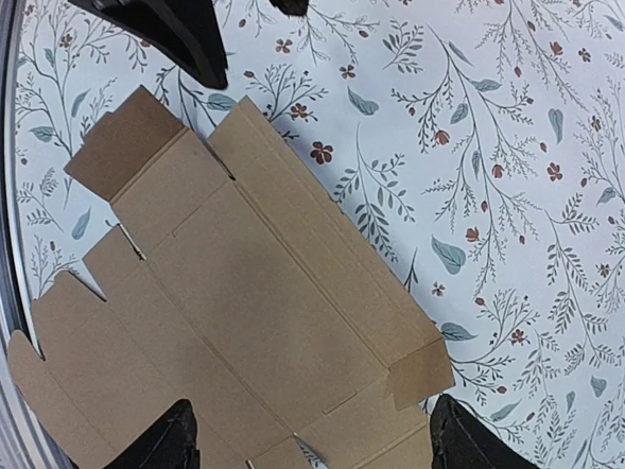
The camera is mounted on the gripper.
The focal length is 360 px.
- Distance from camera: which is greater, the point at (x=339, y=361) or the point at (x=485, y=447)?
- the point at (x=339, y=361)
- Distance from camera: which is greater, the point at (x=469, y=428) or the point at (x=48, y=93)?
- the point at (x=48, y=93)
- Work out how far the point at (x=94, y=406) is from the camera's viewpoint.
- around 10.0 inches
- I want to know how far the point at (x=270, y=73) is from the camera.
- around 10.1 inches
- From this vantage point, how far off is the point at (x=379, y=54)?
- around 10.2 inches
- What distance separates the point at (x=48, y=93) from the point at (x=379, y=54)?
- around 11.7 inches
